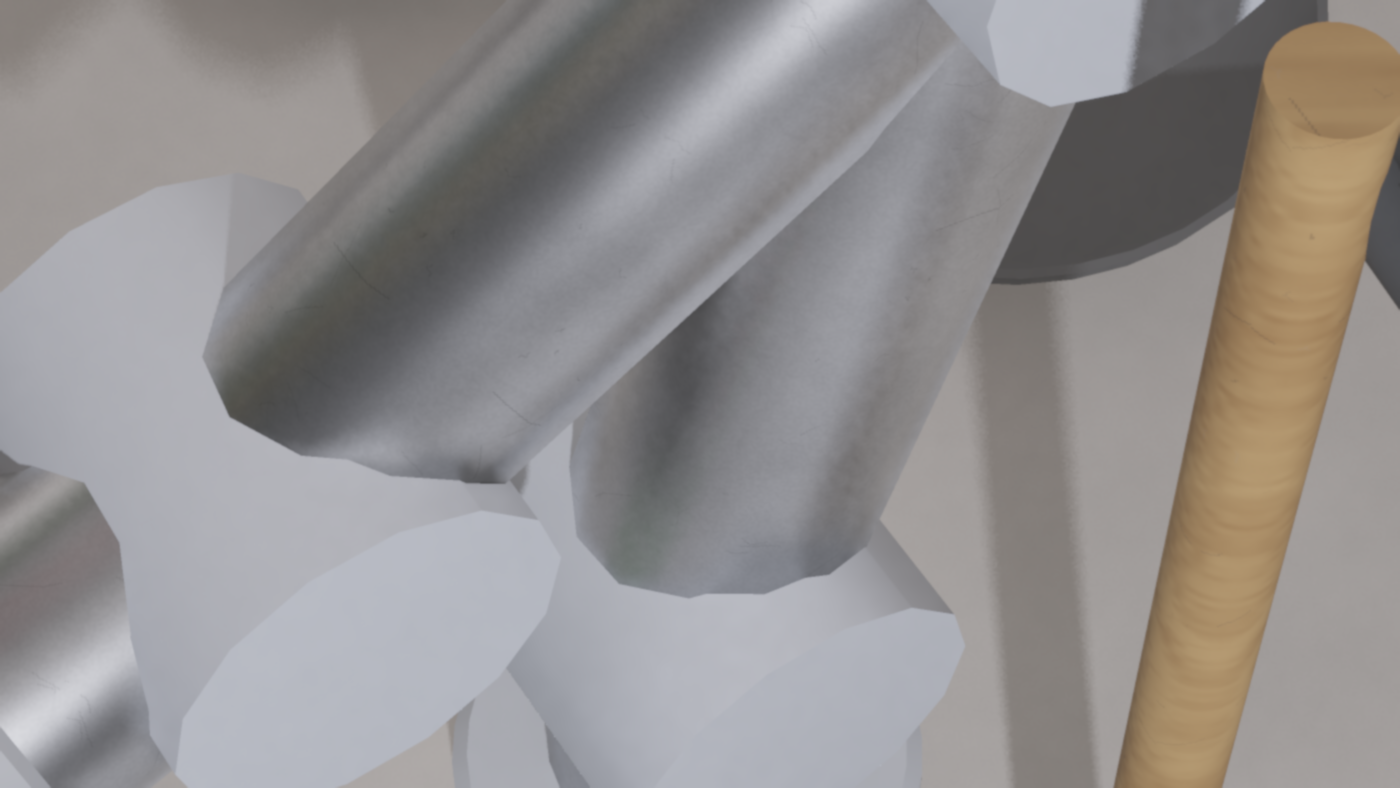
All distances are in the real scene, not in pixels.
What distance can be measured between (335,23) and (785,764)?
342mm

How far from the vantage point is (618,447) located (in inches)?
29.73

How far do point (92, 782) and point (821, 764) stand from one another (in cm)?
18.2

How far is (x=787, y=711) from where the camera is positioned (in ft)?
2.546

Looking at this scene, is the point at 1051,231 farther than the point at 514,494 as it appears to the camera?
Yes

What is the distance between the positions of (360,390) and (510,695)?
22.5 centimetres

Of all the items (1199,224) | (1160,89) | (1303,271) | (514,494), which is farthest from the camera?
(1160,89)

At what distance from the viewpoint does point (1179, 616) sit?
2.050ft

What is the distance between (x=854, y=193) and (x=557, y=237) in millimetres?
58

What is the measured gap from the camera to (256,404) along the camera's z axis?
69.4cm

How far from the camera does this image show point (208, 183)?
2.405 ft

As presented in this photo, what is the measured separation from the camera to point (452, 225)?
2.189ft

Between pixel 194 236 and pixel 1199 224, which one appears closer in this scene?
pixel 194 236

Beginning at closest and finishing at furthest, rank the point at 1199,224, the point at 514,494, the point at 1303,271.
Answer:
the point at 1303,271
the point at 514,494
the point at 1199,224

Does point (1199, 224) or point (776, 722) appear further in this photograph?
point (1199, 224)

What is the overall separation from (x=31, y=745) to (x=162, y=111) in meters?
0.372

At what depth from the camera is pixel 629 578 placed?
2.527 feet

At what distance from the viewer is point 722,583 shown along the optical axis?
2.500 ft

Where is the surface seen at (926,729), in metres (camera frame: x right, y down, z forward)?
(0.059, 0.088, 0.927)

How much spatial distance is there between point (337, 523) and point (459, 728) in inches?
8.52

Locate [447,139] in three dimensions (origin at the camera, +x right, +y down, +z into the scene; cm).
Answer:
(-4.8, -4.8, 66.9)

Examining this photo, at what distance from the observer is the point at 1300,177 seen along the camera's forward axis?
1.664ft

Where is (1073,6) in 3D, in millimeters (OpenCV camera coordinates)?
(65, -67, 613)
